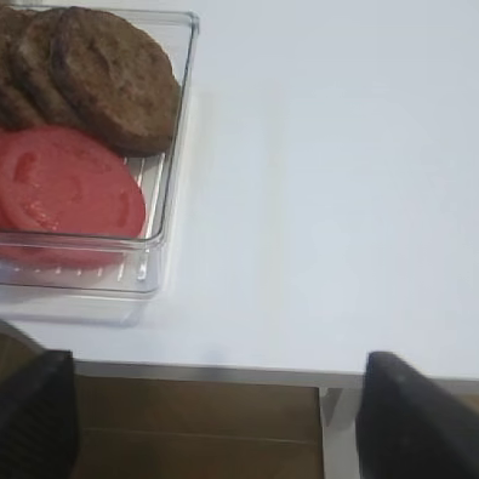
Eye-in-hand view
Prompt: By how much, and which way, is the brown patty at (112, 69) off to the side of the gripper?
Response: 61mm left.

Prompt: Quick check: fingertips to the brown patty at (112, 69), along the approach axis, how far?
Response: Around 259mm.

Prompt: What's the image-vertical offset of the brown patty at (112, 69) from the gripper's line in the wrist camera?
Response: 51mm up.

